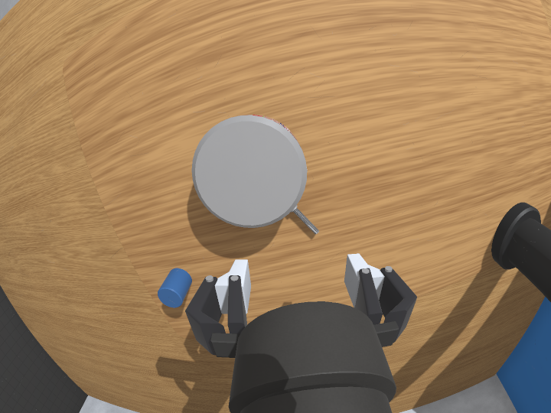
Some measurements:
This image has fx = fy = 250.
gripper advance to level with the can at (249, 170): 0.03 m.
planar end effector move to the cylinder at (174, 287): 0.11 m left, 0.05 m down.
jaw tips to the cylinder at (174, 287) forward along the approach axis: 0.04 m.
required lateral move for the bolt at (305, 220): Right.
